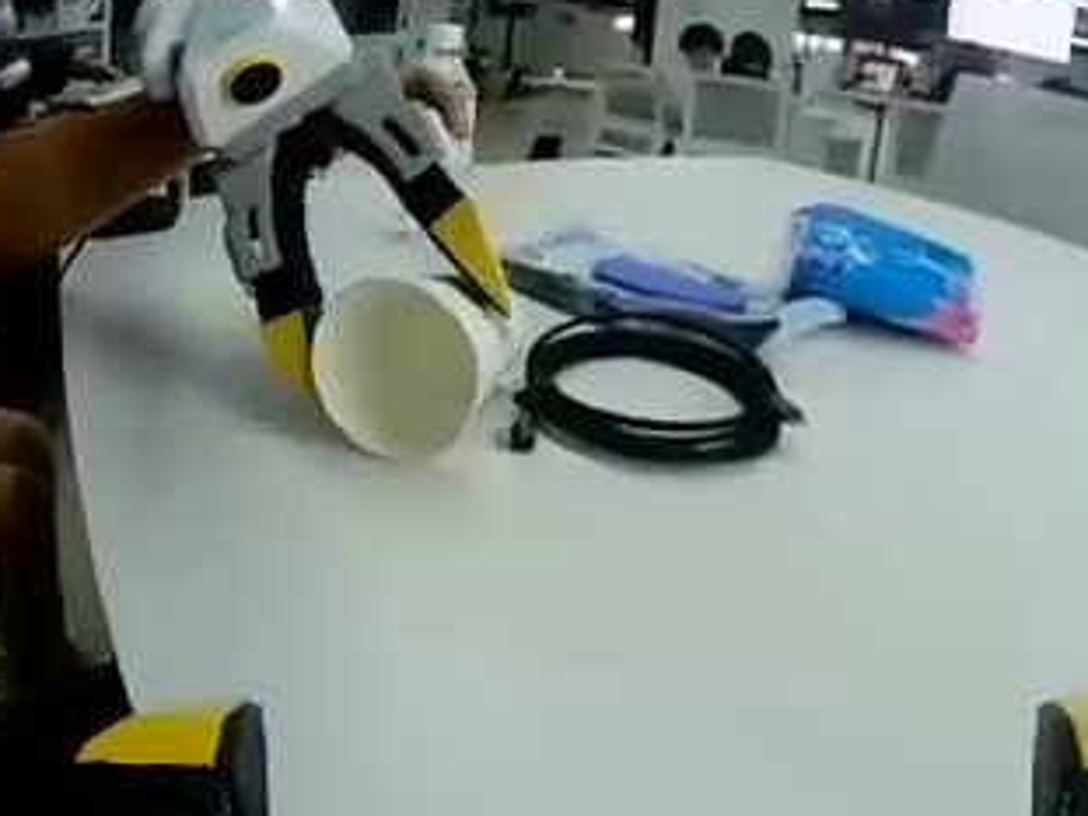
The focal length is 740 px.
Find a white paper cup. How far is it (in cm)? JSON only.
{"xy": [407, 355], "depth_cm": 27.9}
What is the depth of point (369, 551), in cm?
22.7
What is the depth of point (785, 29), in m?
4.42
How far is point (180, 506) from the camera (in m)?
0.23
